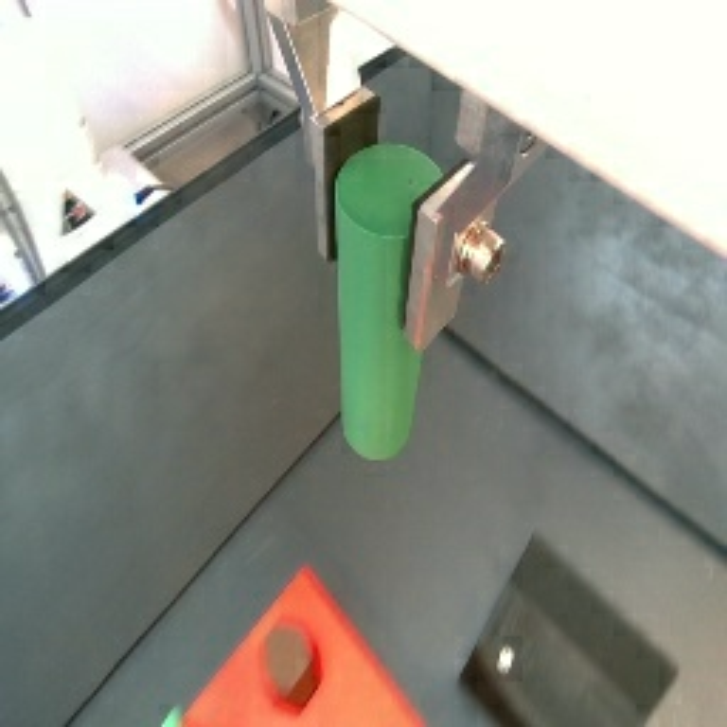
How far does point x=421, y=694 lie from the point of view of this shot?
Approximately 35.4cm.
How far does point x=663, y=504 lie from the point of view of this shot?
Approximately 42.7cm.
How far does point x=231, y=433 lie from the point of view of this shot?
Approximately 41.4cm.
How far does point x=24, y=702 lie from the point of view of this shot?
Approximately 32.9cm.
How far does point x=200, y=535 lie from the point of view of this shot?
Approximately 39.8cm.
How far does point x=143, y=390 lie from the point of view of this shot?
Approximately 37.4cm.
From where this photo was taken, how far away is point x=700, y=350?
Estimated at 40.8cm.
